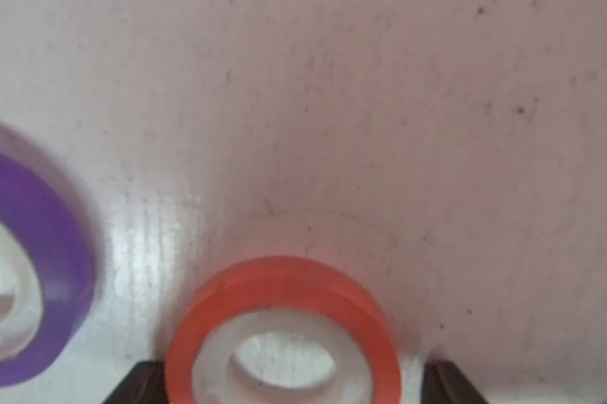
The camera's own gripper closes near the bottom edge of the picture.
Distance of the red-orange roll at (x=281, y=283) from the lens?
8.4 cm

Measure the sideways offset of the red-orange roll at (x=281, y=283) from the jaws.
0.6 cm left

To aim straight at the red-orange roll at (x=281, y=283), how far up or down in the gripper's frame should the gripper travel?
2.8 cm up

